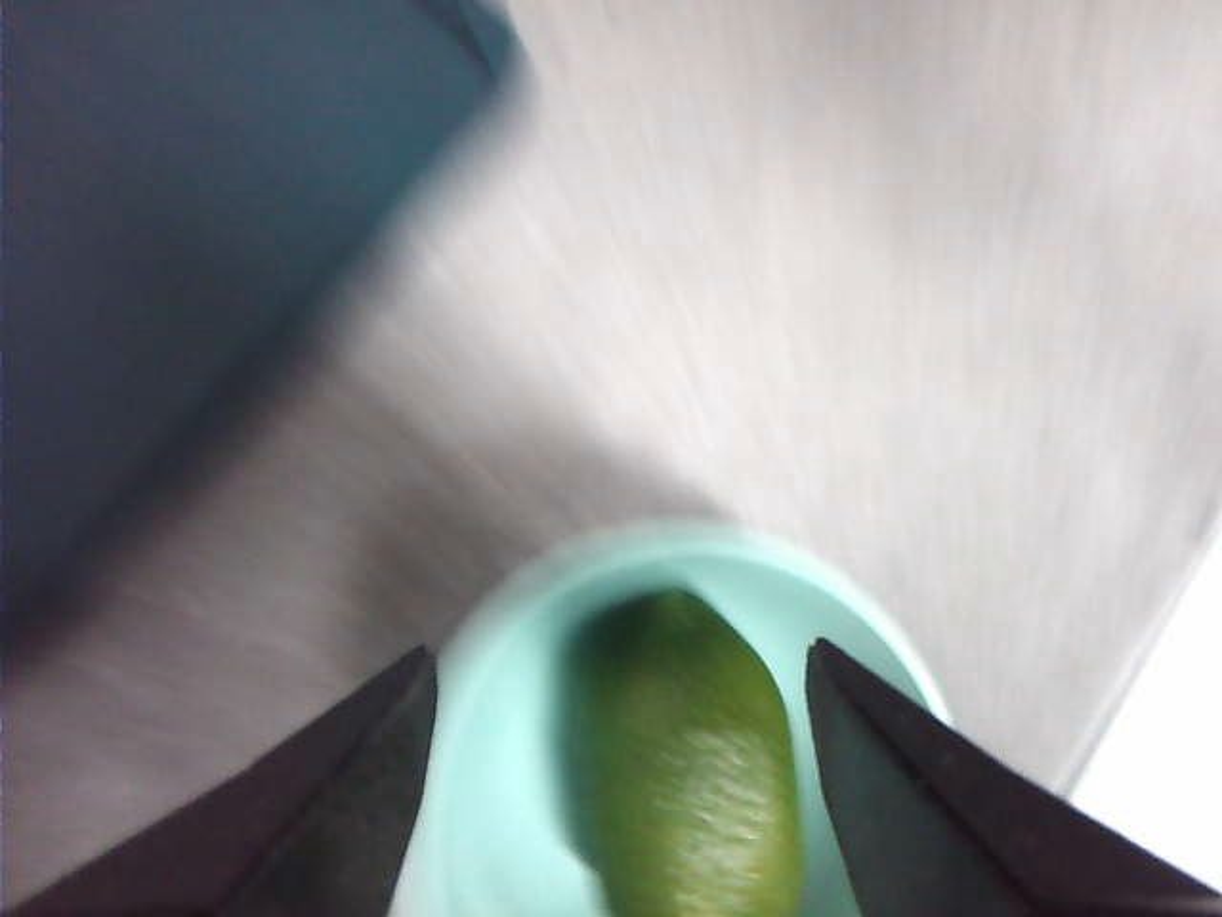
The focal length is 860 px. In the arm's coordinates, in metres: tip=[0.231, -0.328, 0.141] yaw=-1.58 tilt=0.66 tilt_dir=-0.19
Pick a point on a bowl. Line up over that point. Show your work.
Bowl: pixel (480, 767)
Where the gripper would land: (579, 689)
Gap right in the image ~ -0.023 m
Gap up in the image ~ -0.018 m
Image right, in the arm's axes = (cos(yaw), sin(yaw)) = (cos(-1.58), sin(-1.58)) = (-0.009, -1.000)
Image up, in the arm's axes = (-sin(yaw), cos(yaw)) = (1.000, -0.009)
Move = gap right * image right + gap up * image up = -0.023 * (-0.009, -1.000) + (-0.018) * (1.000, -0.009) = (-0.018, 0.023) m
Target = tip + move = (0.231, -0.328) + (-0.018, 0.023) = (0.213, -0.305) m
Length of the move = sqrt((-0.018)**2 + 0.023**2) = 0.029 m
Lined up already (within 0.02 m)? 0.029 >= 0.02, so no
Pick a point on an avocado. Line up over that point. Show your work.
Avocado: pixel (688, 767)
Where the gripper would land: (579, 689)
Gap right in the image ~ 0.022 m
Gap up in the image ~ -0.017 m
Image right, in the arm's axes = (cos(yaw), sin(yaw)) = (cos(-1.58), sin(-1.58)) = (-0.009, -1.000)
Image up, in the arm's axes = (-sin(yaw), cos(yaw)) = (1.000, -0.009)
Move = gap right * image right + gap up * image up = 0.022 * (-0.009, -1.000) + (-0.017) * (1.000, -0.009) = (-0.017, -0.022) m
Target = tip + move = (0.231, -0.328) + (-0.017, -0.022) = (0.214, -0.350) m
Length of the move = sqrt((-0.017)**2 + (-0.022)**2) = 0.028 m
Lined up already (within 0.02 m)? 0.028 >= 0.02, so no
